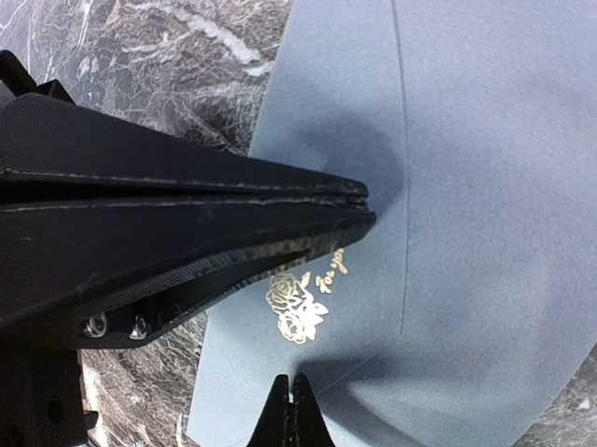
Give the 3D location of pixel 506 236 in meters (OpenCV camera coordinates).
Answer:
(0.049, 0.003, 0.061)

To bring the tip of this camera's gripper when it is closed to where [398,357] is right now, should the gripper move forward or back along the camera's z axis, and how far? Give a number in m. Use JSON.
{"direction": "back", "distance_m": 0.017}

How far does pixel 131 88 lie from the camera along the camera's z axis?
117mm

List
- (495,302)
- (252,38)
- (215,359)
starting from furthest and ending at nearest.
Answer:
(215,359) → (252,38) → (495,302)

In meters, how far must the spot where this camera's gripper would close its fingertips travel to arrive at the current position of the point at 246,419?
0.03

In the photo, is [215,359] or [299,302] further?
[215,359]

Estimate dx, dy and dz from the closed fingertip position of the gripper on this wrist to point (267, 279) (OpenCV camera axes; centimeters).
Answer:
(-0.7, -3.5, 0.1)

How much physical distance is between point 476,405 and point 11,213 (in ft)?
0.36

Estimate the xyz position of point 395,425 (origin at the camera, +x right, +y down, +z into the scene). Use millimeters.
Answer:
(32, 60, 79)

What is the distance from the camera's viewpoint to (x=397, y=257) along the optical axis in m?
0.07

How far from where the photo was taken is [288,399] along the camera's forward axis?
0.08 metres

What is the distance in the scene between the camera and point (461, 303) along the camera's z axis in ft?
0.22

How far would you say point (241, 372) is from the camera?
4.19 inches

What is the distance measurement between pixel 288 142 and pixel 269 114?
11 millimetres

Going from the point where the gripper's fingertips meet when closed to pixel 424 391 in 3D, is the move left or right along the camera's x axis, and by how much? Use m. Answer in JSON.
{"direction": "right", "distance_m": 0.036}

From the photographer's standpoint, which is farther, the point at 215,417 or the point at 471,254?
the point at 215,417

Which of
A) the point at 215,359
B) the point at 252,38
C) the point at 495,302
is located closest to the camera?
the point at 495,302

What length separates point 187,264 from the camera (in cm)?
4.7

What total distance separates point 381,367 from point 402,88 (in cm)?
7.3

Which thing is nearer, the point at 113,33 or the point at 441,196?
the point at 441,196

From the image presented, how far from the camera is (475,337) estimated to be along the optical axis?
6.6cm

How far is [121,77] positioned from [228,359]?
12.8 cm

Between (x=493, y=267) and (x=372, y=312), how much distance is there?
0.108ft

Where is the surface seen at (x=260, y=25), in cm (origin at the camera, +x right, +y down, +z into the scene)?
(-0.9, -6.1, 8.5)

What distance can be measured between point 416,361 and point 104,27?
19.6cm

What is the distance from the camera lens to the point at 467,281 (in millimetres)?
66

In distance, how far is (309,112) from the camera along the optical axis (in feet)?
0.27
